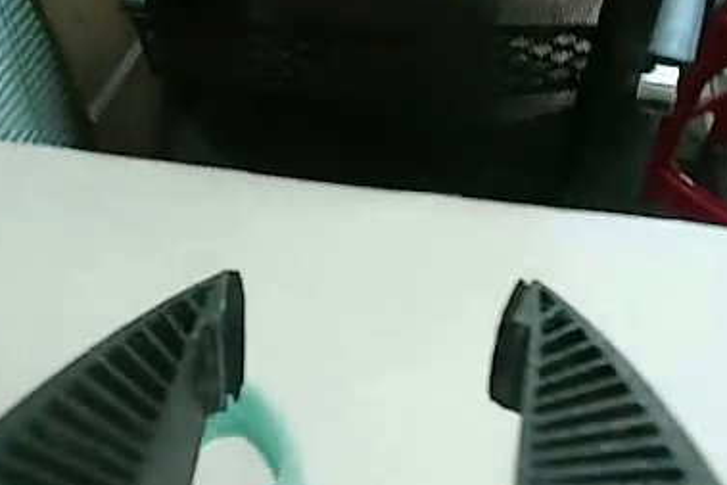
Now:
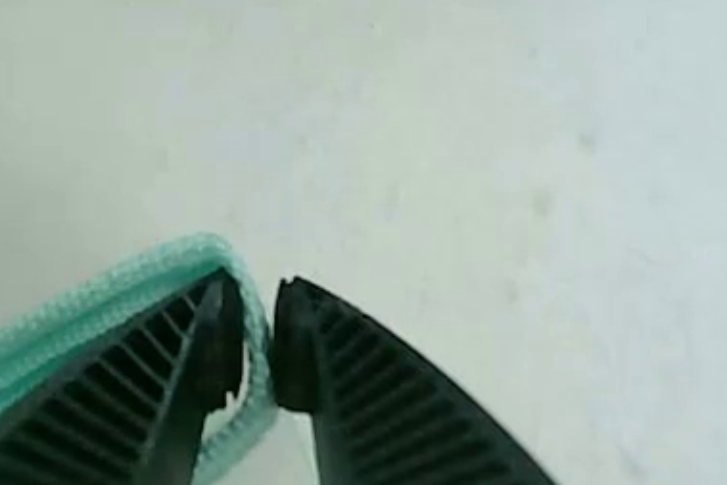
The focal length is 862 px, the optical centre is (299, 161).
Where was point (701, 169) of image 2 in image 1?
[701, 443]
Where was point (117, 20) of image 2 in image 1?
[160, 289]
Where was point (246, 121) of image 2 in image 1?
[270, 382]
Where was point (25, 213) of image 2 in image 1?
hidden
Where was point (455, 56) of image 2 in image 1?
[463, 330]
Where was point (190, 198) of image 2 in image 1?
[214, 453]
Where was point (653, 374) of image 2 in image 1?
out of view
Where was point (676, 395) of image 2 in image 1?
out of view
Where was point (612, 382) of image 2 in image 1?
out of view
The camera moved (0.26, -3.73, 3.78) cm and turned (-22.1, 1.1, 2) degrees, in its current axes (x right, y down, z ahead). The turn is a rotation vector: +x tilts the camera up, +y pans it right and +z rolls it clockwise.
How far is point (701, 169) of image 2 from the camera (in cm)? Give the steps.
Match in image 1: (701, 443)
Lens distortion: small
With the camera's turn undone = (701, 443) rotated by (22.1, -1.1, -2) degrees = (667, 87)
Parallax in y = 87 - 169 = -82 px
Pixels from centre = 87 - 161 = -74 px
Depth = (focal length × move down - pixels from centre × move ahead) / parallax = (862 × (-3.73) - (-74) × 3.78) / (-82) = (-3215.26 - (-279.72)) / (-82) = -2935.54 / (-82) = 35.8 cm
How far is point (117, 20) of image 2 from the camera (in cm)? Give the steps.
Match in image 1: (160, 289)
Lens distortion: small
With the camera's turn undone = (160, 289) rotated by (22.1, -1.1, -2) degrees = (139, -43)
Parallax in y = -43 - 20 = -63 px
Pixels from centre = -43 - 161 = -204 px
Depth = (focal length × move down - pixels from centre × move ahead) / parallax = (862 × (-3.73) - (-204) × 3.78) / (-63) = (-3215.26 - (-771.12)) / (-63) = -2444.14 / (-63) = 38.8 cm
